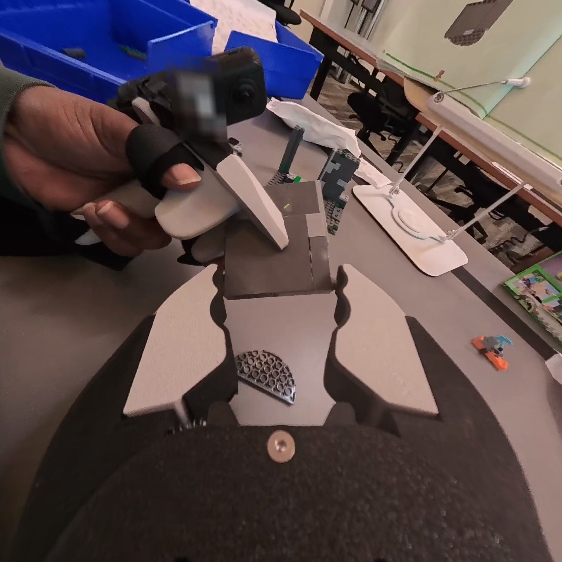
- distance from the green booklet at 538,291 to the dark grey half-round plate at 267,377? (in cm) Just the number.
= 50
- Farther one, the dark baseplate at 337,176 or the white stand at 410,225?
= white stand
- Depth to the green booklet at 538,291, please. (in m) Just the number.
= 0.41
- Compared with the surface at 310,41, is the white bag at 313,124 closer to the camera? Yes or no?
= Yes.
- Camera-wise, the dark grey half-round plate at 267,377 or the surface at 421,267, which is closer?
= dark grey half-round plate at 267,377
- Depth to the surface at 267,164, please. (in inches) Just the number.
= 16
